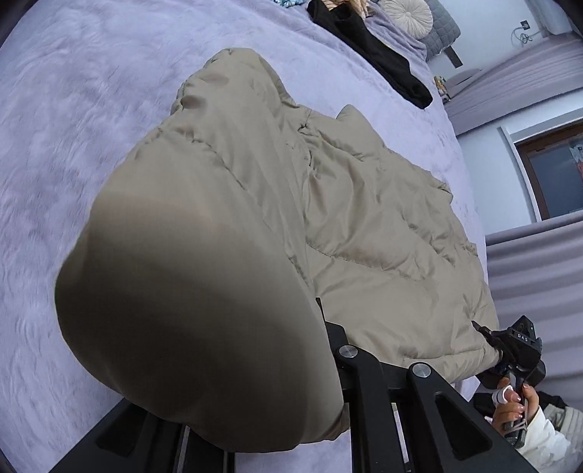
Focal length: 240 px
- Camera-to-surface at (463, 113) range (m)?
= 1.230
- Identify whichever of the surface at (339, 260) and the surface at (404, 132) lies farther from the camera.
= surface at (404, 132)
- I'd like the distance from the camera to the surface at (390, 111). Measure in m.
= 0.465
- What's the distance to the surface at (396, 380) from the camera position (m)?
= 0.061
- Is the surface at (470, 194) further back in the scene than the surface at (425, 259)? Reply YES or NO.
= YES.
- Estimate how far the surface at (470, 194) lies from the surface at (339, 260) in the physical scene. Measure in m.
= 0.841
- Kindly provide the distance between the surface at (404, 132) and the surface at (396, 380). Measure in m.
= 0.558
